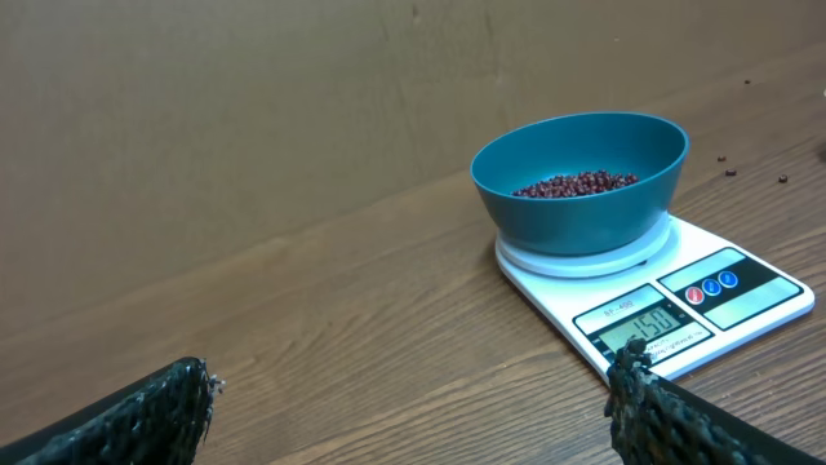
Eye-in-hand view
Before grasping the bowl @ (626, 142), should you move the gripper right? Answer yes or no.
Yes.
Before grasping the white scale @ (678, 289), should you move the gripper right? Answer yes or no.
Yes.
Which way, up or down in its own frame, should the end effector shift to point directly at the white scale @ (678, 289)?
Down.
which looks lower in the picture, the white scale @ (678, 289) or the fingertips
The fingertips.
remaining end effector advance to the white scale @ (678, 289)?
7.0 inches.
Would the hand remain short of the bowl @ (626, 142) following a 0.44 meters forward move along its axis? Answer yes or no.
No.
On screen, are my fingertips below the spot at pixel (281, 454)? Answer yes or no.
No.
